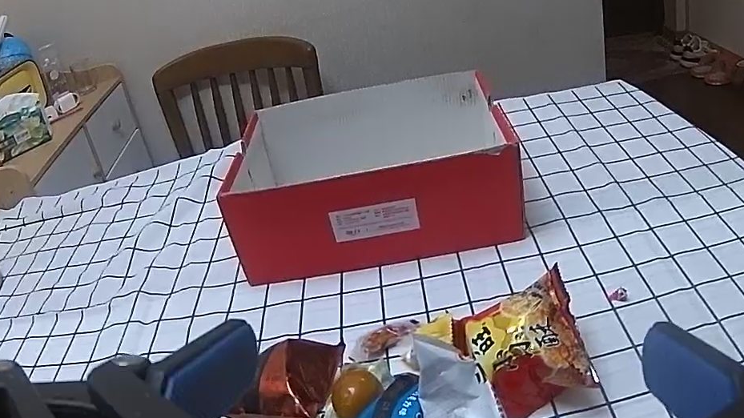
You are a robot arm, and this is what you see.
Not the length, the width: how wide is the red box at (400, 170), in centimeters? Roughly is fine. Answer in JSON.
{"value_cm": 28}
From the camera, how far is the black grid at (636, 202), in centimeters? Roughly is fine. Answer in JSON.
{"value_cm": 60}
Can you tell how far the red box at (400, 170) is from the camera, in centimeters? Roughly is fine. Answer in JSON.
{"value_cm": 52}
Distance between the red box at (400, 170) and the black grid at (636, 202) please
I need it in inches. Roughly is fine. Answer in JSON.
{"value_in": 10}
